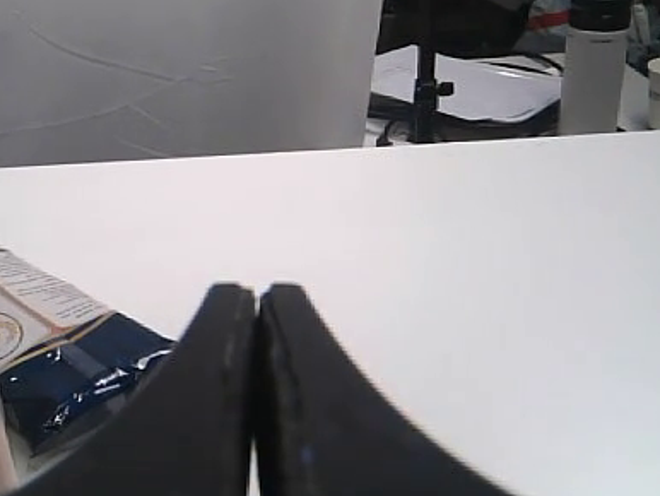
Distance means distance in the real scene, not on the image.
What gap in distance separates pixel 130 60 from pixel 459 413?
721 millimetres

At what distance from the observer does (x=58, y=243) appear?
0.572 metres

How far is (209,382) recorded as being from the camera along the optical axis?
8.8cm

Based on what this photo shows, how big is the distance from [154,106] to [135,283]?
1.838 ft

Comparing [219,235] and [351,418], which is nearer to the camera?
[351,418]

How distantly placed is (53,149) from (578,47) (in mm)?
677

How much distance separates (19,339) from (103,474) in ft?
1.333

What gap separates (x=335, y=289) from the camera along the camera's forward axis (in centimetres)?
52.7

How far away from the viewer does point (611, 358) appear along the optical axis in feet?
1.567

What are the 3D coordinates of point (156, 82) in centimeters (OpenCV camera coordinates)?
(-21.7, -20.6, 102.9)

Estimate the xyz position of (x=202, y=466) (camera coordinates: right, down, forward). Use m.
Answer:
(-0.011, 0.018, 0.071)

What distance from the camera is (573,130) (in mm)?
1133

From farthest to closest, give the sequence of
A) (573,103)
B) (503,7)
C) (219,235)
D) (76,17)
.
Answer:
1. (503,7)
2. (573,103)
3. (76,17)
4. (219,235)

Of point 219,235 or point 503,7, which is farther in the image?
point 503,7

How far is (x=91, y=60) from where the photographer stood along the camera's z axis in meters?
1.002

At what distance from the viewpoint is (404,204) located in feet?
2.045

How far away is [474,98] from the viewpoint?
1.172 meters

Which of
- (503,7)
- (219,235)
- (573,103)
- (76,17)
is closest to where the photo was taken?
(219,235)

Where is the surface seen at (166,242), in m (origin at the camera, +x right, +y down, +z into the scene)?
(-0.112, -0.004, 0.575)

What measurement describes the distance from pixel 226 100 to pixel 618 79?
49.4 centimetres

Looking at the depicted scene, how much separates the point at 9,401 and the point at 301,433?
0.372 metres

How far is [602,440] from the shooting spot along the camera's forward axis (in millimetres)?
425

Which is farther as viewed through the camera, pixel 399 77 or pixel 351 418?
pixel 399 77
